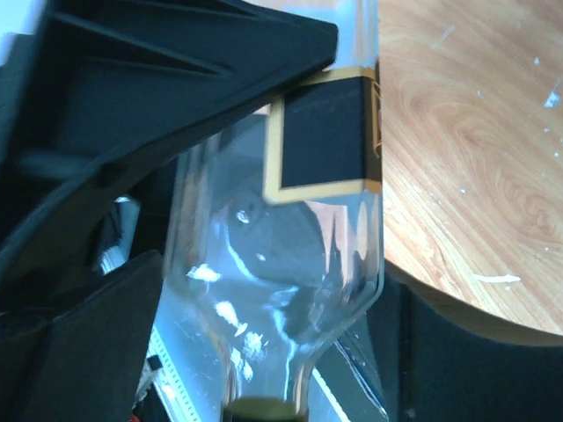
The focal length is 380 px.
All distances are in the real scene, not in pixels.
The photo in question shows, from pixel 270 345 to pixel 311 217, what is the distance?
0.122 ft

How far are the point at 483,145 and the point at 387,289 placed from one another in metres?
0.23

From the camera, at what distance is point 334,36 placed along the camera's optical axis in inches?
4.46

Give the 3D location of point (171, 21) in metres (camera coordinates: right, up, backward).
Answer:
(-0.033, 0.057, -0.112)

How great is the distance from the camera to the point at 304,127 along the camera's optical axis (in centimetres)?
11.2

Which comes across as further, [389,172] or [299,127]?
[389,172]

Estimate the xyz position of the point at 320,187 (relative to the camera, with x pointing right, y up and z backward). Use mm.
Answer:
(11, 7, -107)

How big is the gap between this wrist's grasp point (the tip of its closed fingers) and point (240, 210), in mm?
40

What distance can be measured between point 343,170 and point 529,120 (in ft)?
0.77

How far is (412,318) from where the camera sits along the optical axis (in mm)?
94

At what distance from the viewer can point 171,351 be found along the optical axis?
71.8 cm

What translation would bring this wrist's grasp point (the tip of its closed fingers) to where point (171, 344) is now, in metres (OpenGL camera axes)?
(-0.201, -0.234, -0.564)

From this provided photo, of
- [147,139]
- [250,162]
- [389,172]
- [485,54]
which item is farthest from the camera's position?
[389,172]

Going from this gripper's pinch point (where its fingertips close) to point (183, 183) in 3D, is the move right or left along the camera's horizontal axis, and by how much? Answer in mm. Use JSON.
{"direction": "left", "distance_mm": 25}

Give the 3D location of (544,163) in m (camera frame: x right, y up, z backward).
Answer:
(0.185, 0.033, -0.266)

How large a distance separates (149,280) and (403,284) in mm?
84

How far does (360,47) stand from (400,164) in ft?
0.79

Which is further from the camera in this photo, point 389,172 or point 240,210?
point 389,172

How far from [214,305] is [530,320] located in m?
0.28

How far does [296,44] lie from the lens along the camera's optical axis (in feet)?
0.37

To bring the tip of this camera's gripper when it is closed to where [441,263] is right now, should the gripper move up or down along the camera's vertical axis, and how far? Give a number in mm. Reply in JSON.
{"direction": "down", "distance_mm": 27}

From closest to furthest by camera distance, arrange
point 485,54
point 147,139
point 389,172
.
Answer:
point 147,139
point 485,54
point 389,172

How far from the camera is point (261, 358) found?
0.342 feet

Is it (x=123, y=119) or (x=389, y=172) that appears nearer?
(x=123, y=119)

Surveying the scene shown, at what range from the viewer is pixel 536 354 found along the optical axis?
0.05 meters

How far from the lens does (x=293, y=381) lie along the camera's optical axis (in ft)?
0.34

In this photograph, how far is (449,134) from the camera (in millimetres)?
308
